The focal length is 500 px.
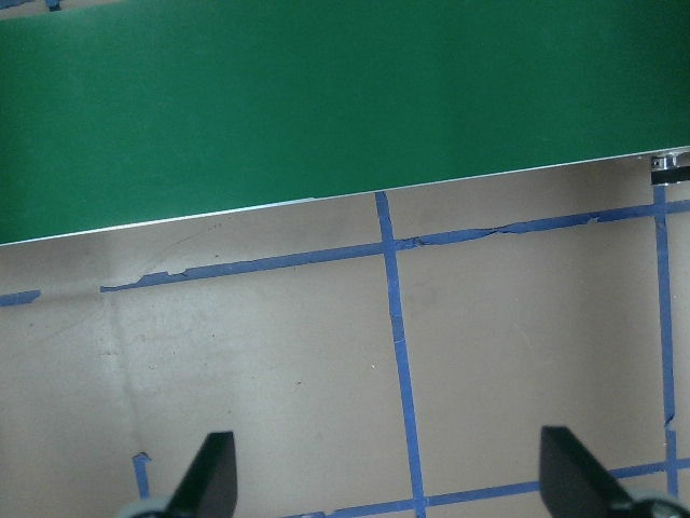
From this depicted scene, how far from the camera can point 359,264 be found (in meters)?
0.44

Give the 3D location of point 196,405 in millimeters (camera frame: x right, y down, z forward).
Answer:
(-138, 132, 450)

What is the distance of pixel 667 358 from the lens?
0.46 m

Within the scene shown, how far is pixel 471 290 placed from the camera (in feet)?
1.45

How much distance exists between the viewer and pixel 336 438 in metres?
0.46

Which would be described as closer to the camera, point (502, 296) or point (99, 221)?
point (99, 221)

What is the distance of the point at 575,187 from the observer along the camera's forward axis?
43.1 centimetres

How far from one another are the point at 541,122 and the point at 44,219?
1.190 feet

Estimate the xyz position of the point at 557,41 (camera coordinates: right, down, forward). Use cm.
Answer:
(14.6, -15.2, 34.8)

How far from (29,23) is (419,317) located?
371 mm

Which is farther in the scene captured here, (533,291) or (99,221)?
(533,291)

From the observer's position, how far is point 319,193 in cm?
35.7

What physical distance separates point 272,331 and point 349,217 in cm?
12.2

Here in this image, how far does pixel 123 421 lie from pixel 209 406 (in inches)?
3.12

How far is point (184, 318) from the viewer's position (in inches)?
17.27

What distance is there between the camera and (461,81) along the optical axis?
1.148 ft

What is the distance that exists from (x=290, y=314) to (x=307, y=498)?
176 millimetres

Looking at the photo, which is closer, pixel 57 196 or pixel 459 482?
pixel 57 196

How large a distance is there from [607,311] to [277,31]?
14.28 inches

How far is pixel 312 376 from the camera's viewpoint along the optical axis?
1.472ft

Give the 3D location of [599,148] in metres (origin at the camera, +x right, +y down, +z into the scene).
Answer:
(0.179, -0.079, 0.357)
